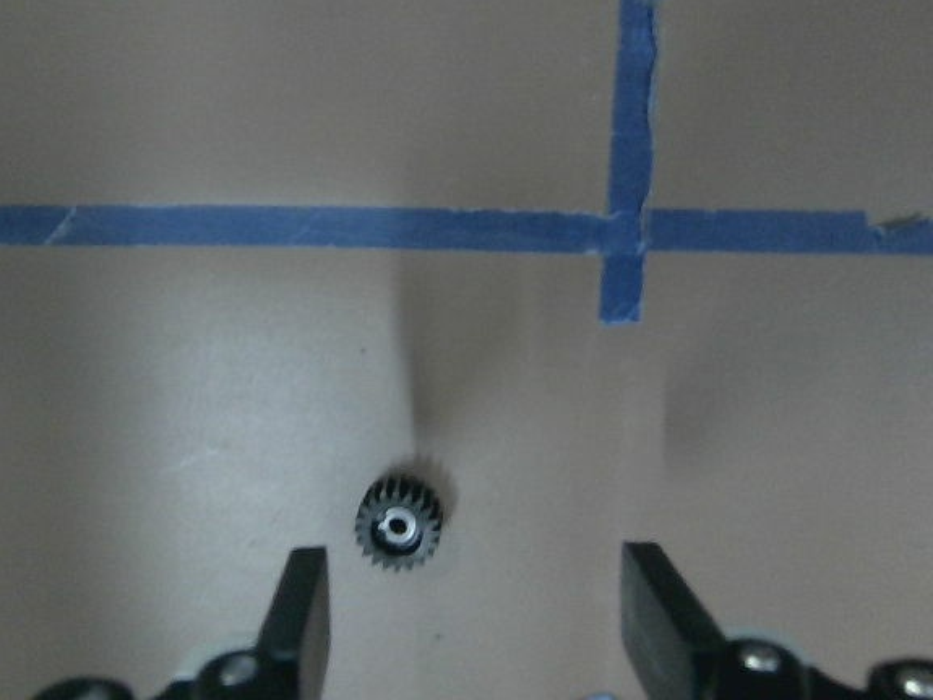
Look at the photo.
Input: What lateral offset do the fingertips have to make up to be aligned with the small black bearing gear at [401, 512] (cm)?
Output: 1.6 centimetres left
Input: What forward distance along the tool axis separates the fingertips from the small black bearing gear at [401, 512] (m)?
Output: 0.031 metres
